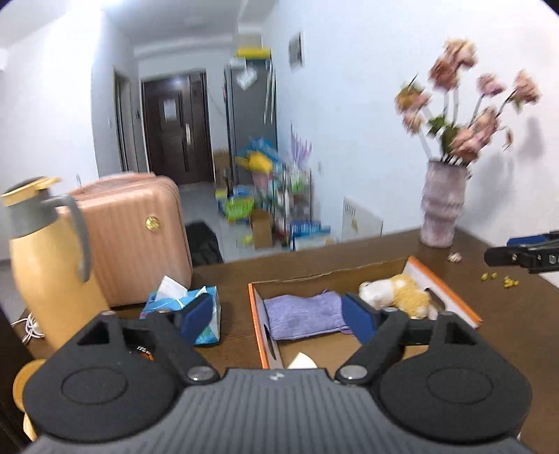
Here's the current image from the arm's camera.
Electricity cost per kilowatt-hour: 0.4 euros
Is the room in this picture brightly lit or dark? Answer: Brightly lit
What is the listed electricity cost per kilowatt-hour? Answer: 0.4 euros
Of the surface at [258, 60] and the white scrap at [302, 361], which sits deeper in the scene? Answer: surface at [258, 60]
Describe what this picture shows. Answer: A dark gripper reaches over a brown table that holds a shallow wooden box with a few items in it, a vase of flowers and a yellowish jug, with a bright room behind.
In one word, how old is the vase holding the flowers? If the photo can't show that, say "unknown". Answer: Unknown
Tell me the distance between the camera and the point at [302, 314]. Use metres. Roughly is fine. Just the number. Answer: 0.4
